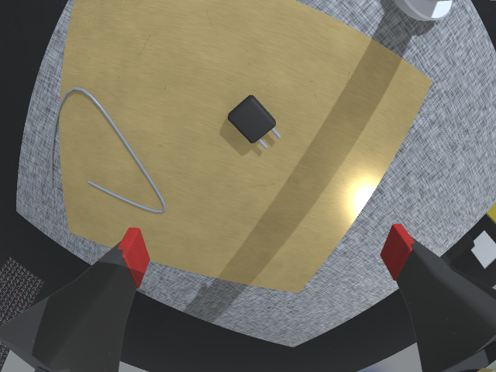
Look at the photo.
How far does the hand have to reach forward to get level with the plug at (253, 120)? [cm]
17.5 cm
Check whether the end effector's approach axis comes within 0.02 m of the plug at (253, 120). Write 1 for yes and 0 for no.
1
